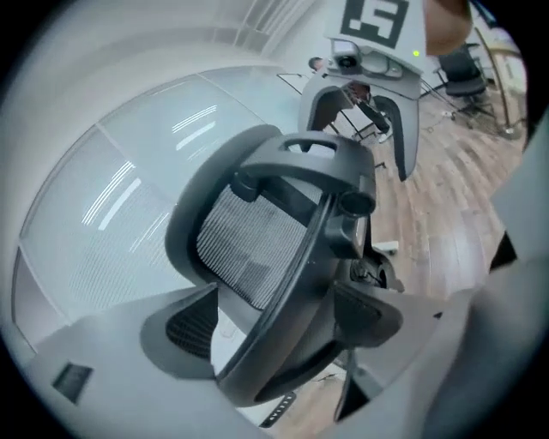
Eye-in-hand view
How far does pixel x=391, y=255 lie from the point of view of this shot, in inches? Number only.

30.3

